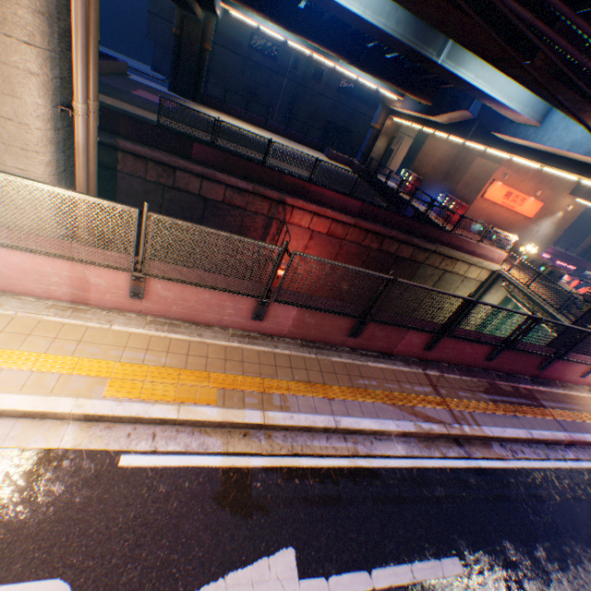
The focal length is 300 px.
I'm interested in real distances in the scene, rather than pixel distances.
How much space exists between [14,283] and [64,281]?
765 millimetres

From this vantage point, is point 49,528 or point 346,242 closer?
point 49,528

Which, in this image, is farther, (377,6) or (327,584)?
(377,6)

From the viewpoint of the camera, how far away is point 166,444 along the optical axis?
170 inches

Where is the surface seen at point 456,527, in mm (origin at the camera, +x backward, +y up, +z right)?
(-4949, -3890, 2699)

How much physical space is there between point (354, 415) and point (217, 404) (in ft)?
8.69

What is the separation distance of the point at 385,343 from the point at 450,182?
28.9 meters

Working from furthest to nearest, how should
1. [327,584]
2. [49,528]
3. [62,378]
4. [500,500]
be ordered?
[500,500], [62,378], [327,584], [49,528]

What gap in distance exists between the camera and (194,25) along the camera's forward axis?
87.1ft

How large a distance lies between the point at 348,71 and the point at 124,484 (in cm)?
3327

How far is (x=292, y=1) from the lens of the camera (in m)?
19.5

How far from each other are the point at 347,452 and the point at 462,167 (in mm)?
31844

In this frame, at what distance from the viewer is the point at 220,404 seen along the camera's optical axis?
4.91 m

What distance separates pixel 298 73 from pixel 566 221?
37.3m

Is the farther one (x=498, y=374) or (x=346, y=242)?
(x=346, y=242)

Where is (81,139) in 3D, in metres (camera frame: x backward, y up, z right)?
(-5.54, 2.91, -4.00)

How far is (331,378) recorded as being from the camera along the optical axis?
635cm

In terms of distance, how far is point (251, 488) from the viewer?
429cm

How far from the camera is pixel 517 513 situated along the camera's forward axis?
18.4 feet

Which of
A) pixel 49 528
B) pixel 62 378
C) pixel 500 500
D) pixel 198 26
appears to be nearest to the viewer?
pixel 49 528

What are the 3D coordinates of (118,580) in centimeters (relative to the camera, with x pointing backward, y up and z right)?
(-312, -301, -187)

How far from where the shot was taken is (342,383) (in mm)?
6336

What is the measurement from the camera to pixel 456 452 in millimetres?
6242
